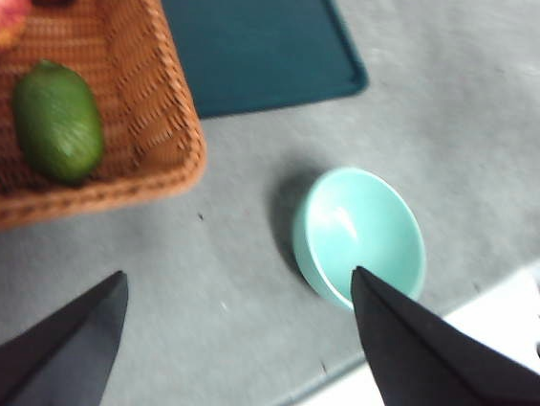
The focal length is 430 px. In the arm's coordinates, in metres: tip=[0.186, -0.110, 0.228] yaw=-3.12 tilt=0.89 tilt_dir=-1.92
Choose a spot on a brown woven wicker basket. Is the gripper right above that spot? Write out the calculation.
Brown woven wicker basket: at (152, 89)
Where the gripper would land: (118, 346)
Offset right in the picture ≈ -0.003 m
Offset up in the picture ≈ 0.178 m
Picture right, in the arm's axes = (cos(yaw), sin(yaw)) = (cos(-3.12), sin(-3.12)) = (-1.000, -0.022)
Picture up, in the arm's axes = (-sin(yaw), cos(yaw)) = (0.022, -1.000)
Move = offset right · picture right + offset up · picture up = -0.003 · (-1.000, -0.022) + 0.178 · (0.022, -1.000) = (0.007, -0.178) m
Goal = tip + move = (0.186, -0.110) + (0.007, -0.178) = (0.193, -0.288) m
Distance to move = √(0.007² + (-0.178)²) = 0.178 m
Lined up (within 0.02 m)? 0.178 ≥ 0.02, so no
